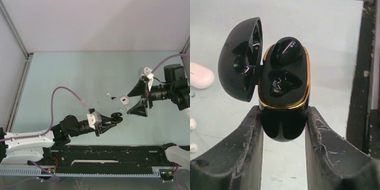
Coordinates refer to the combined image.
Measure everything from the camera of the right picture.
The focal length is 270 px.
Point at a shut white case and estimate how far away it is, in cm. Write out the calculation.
Position in the image: (196, 74)
Opposite edges: (191, 85), (201, 65)
Size in pixels = sqrt((201 - 191)^2 + (85 - 65)^2) = 22 px
Real size: about 3.7 cm
Depth = focal length * real size / size in pixels = 270 * 3.7 / 22 = 45.4 cm
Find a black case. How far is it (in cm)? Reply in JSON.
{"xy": [284, 87], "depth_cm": 12.0}
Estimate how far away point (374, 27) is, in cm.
57.0
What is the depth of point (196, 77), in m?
0.442
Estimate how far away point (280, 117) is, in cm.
11.5
